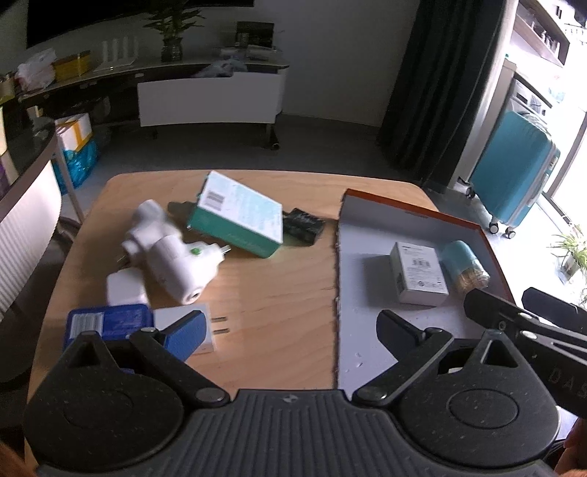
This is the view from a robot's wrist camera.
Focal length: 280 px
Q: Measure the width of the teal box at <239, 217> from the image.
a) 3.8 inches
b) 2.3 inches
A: a
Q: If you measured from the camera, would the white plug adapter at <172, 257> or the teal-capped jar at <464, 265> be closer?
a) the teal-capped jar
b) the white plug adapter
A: b
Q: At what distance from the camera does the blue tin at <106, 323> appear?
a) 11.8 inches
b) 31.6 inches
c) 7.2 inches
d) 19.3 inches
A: c
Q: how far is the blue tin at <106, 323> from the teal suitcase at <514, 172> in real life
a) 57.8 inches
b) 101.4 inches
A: a
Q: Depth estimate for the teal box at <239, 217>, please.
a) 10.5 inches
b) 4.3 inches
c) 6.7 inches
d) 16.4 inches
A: a
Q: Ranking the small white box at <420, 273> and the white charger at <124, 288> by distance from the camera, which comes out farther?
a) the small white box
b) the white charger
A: a
